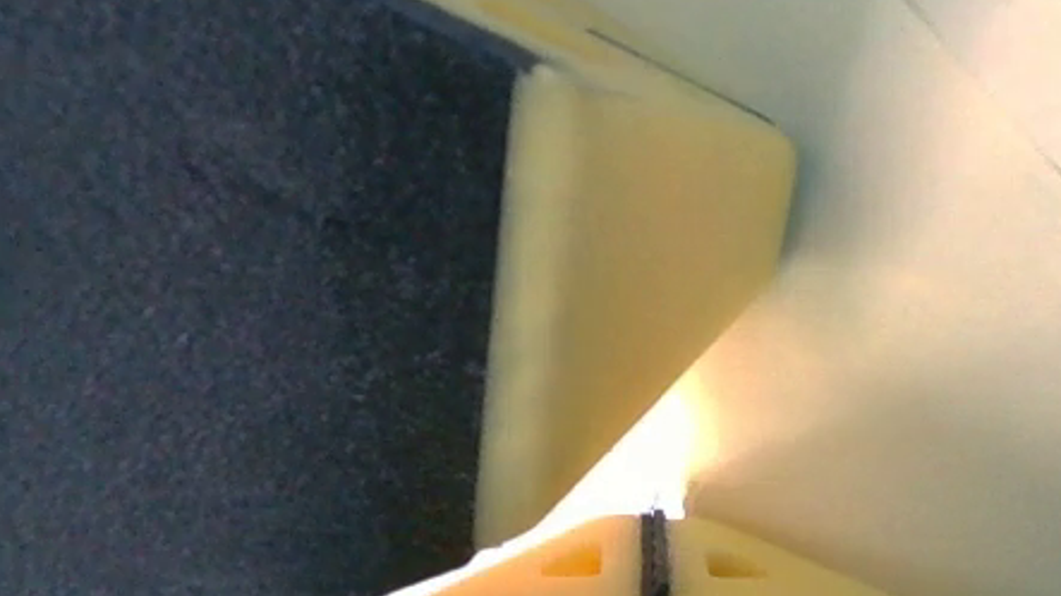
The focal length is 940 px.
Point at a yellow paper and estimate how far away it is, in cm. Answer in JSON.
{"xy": [964, 405], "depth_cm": 8.2}
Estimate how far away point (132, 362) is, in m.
0.052
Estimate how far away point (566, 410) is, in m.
0.063
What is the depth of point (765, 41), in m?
0.093
